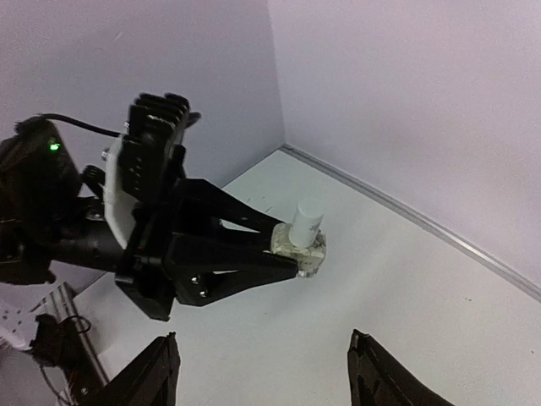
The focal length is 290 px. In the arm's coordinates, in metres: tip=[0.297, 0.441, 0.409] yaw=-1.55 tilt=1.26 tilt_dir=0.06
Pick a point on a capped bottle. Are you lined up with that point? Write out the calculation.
Capped bottle: at (303, 237)
Where the gripper would land, going straight down: below the image
Gap right in the image ≈ 0.017 m
Gap up in the image ≈ 0.077 m
Image right, in the arm's axes = (cos(yaw), sin(yaw)) = (cos(-1.55), sin(-1.55)) = (0.021, -1.000)
Image up, in the arm's axes = (-sin(yaw), cos(yaw)) = (1.000, 0.021)
Move = gap right × image right + gap up × image up = 0.017 × (0.021, -1.000) + 0.077 × (1.000, 0.021) = (0.077, -0.015) m
Goal = tip + move = (0.297, 0.441) + (0.077, -0.015) = (0.374, 0.426) m
Distance to move = √(0.077² + (-0.015)²) = 0.078 m
Lined up (within 0.02 m)? 0.078 ≥ 0.02, so no
